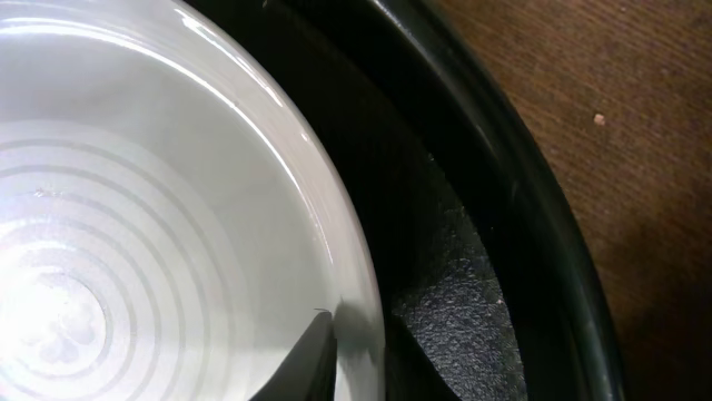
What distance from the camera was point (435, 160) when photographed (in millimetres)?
95

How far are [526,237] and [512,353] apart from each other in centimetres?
3.7

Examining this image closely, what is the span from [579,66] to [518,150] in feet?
0.130

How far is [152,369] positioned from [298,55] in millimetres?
102

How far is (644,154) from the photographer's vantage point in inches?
3.76

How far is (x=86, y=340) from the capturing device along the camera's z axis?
109mm

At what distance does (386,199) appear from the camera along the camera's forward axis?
98 millimetres

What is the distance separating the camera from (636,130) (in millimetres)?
95

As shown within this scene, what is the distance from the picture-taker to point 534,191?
0.077 metres

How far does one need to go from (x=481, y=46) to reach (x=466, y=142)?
32 millimetres

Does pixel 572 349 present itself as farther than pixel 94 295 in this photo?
No

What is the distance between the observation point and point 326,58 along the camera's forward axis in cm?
9.6

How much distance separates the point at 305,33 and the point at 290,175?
0.038m

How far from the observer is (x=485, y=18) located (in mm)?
95

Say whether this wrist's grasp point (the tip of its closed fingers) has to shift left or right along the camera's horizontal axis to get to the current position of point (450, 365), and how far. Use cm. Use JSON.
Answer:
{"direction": "right", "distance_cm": 2.7}

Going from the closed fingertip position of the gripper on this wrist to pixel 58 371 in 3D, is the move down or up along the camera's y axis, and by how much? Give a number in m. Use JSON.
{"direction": "down", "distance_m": 0.018}

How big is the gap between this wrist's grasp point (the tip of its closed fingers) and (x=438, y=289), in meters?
0.026

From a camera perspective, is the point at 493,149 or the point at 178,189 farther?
the point at 178,189

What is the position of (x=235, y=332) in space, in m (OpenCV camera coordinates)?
(-0.034, 0.038, 0.103)

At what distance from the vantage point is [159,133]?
10.0 cm

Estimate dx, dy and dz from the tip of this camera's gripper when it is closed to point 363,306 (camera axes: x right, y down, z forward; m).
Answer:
(0.003, -0.006, 0.001)

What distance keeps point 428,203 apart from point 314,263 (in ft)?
0.114

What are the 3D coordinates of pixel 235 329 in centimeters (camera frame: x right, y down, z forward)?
(-3.4, 3.7, 10.3)

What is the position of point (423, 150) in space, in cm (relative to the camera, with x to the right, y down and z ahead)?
(1.8, -1.3, 9.5)
